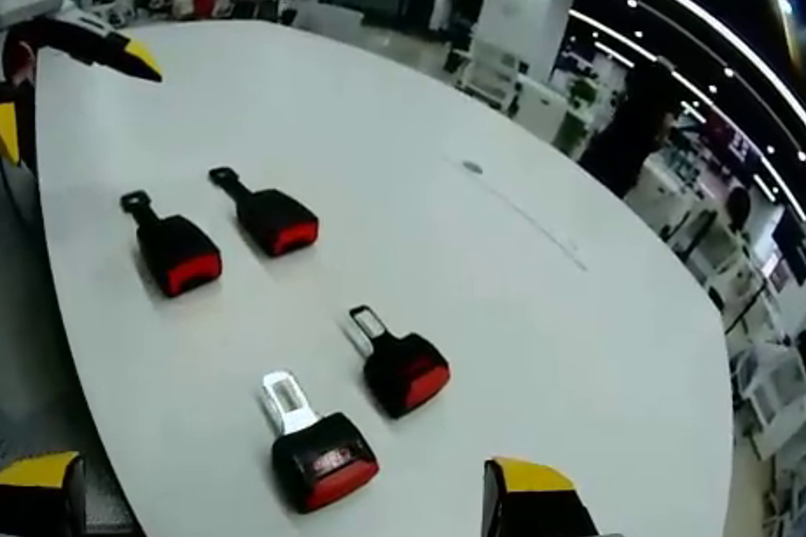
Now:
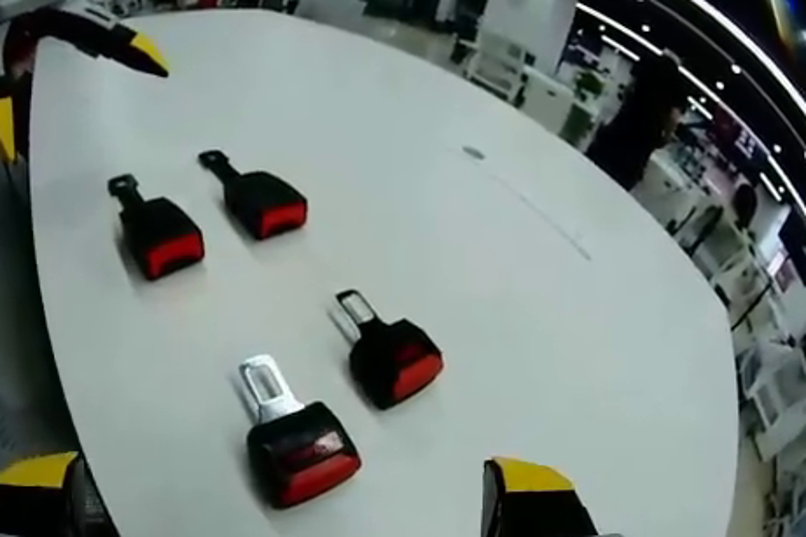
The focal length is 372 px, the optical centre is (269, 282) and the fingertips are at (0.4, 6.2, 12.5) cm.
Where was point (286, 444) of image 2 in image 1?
[309, 453]
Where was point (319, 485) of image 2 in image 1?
[340, 490]
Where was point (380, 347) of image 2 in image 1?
[392, 360]
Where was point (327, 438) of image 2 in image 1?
[347, 446]
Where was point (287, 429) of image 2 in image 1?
[309, 439]
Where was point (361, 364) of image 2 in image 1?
[374, 376]
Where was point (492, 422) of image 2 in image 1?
[497, 427]
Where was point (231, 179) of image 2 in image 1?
[243, 196]
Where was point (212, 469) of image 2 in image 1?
[239, 479]
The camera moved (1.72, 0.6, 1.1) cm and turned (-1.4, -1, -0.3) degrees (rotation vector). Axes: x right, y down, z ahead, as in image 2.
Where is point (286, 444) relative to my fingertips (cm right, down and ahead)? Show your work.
In image 1: (309, 453)
Lens distortion: too large to triangulate
Depth by eye ≈ 17.7 cm
Right of the camera ≈ 0.8 cm
Down from the camera ≈ 8.3 cm
From the fingertips = (right, down, depth) - fingertips = (0.8, 8.3, 17.7) - (0.4, 6.2, 12.5) = (0.4, 2.1, 5.2) cm
Is that point where the fingertips would close? no
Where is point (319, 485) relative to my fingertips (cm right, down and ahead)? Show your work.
In image 1: (340, 490)
Lens distortion: too large to triangulate
Depth by eye ≈ 17.0 cm
Right of the camera ≈ 2.5 cm
Down from the camera ≈ 10.4 cm
From the fingertips = (right, down, depth) - fingertips = (2.5, 10.4, 17.0) - (0.4, 6.2, 12.5) = (2.1, 4.2, 4.5) cm
Is that point where the fingertips would close? no
